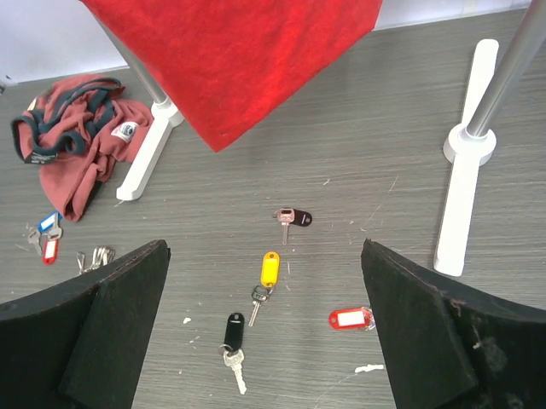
The black-tagged key located at (235, 321) is the target; the vertical direction the yellow-tagged key located at (271, 259) needs to travel in the image is down.
To line up with the gripper, the black-tagged key located at (235, 321) should be shifted sideways, as seen in the image, to the right.
